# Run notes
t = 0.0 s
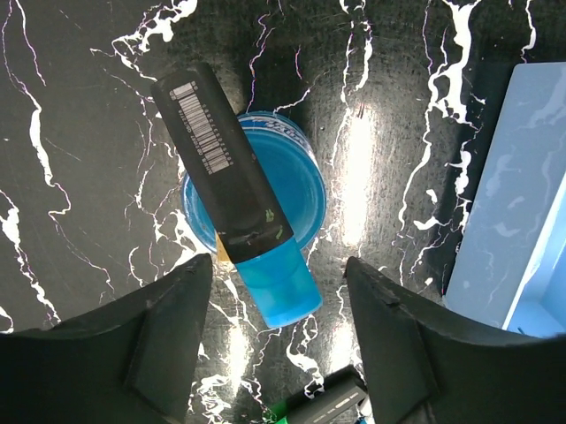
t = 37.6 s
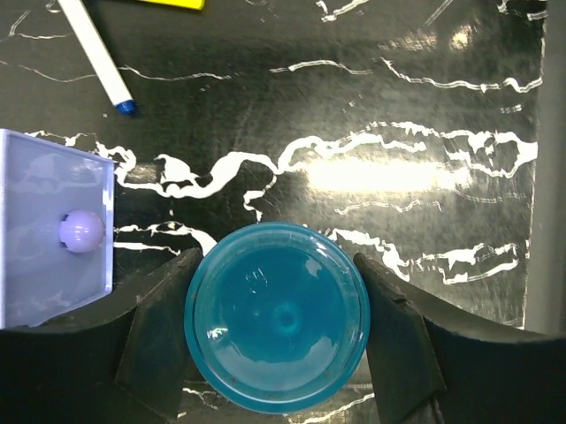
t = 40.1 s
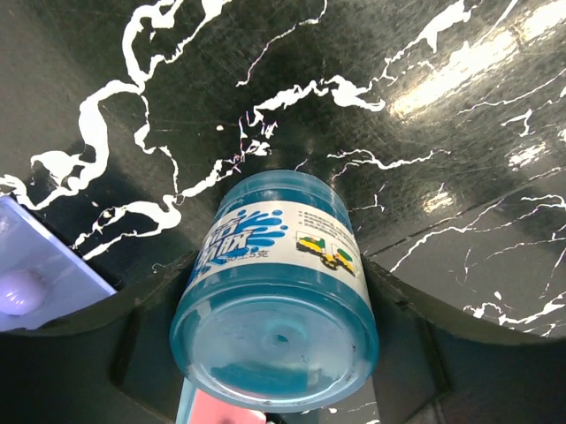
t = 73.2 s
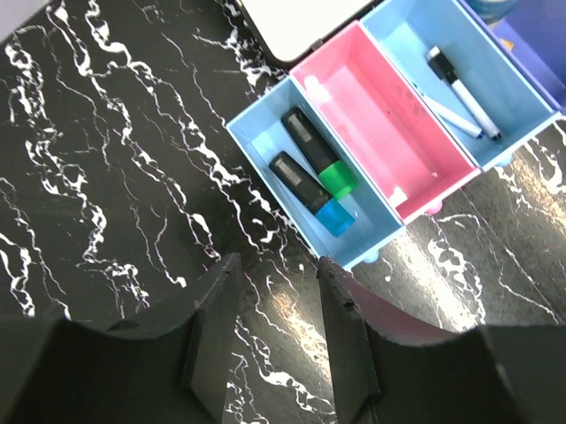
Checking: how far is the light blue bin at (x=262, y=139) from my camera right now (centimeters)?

37.5 cm

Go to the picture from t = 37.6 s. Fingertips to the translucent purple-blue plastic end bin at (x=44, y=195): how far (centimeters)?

9.8 cm

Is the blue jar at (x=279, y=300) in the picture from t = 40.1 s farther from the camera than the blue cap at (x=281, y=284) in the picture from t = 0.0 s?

no

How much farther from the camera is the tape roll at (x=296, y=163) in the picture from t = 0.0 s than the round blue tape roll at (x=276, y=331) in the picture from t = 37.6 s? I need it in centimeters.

3.3 cm

